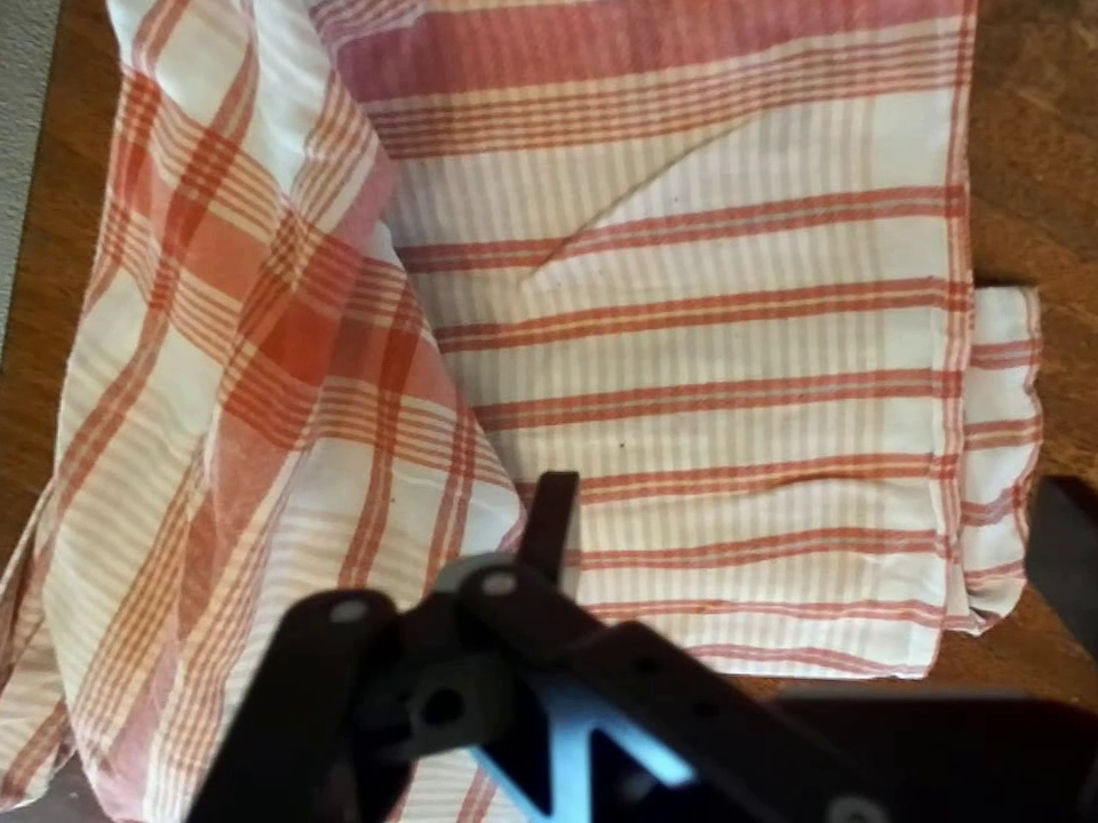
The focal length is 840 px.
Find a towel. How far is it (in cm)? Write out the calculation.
Pixel: (523, 238)
Edge pixels: (61, 411), (1039, 411)
Size in the image = 1039 - 61 = 978 px
True size ≈ 31.6 cm
Distance from the camera = focal length * true size / size in the image = 840 * 31.6 / 978 = 27.1 cm
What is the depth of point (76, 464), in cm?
26.7
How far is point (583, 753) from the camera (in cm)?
9.6
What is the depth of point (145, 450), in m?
0.27
